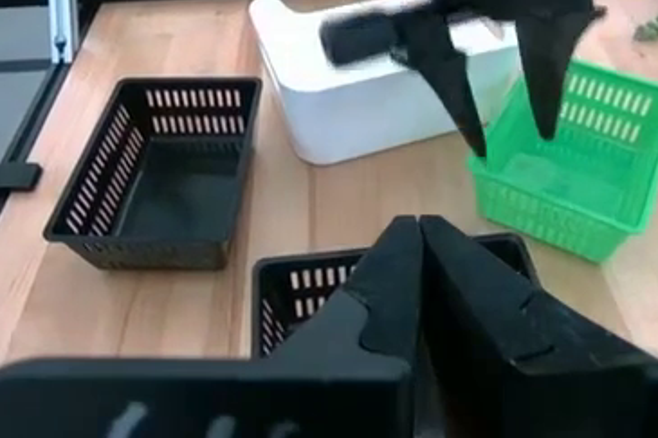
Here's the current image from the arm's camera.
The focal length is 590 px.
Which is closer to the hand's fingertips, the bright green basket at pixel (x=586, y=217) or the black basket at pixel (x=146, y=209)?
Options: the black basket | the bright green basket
the bright green basket
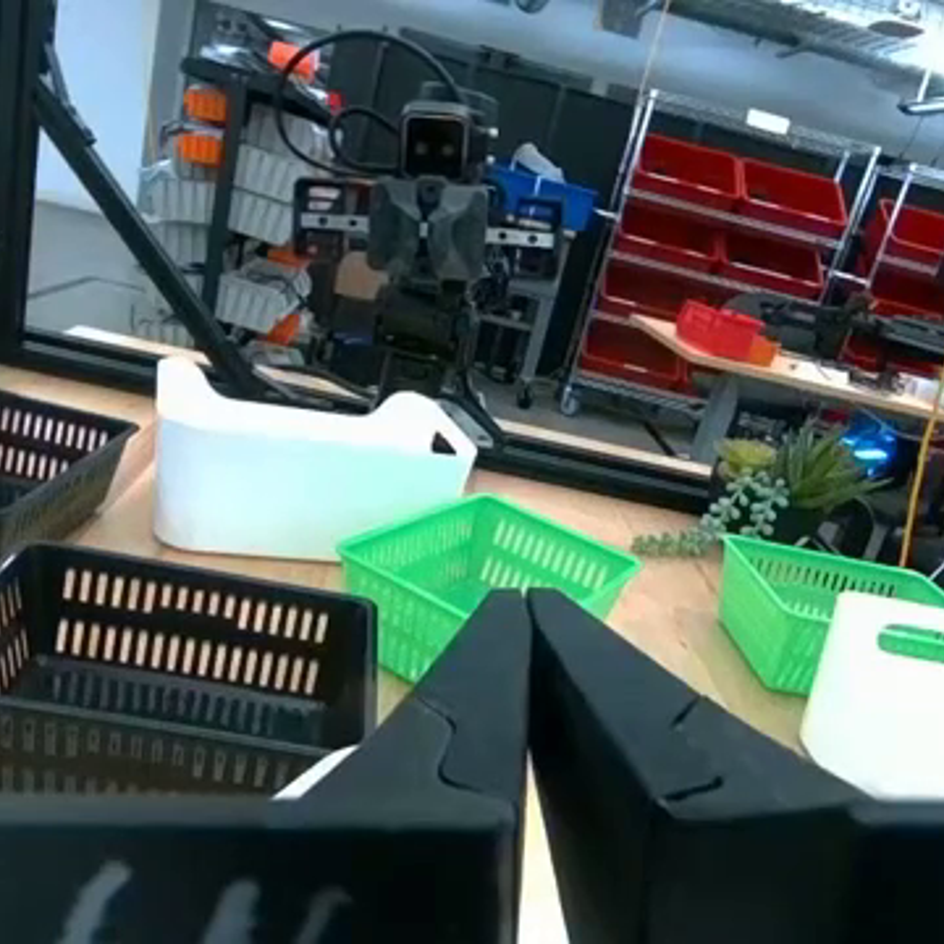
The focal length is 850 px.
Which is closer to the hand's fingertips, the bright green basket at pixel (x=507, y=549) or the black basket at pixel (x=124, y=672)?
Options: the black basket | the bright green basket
the black basket
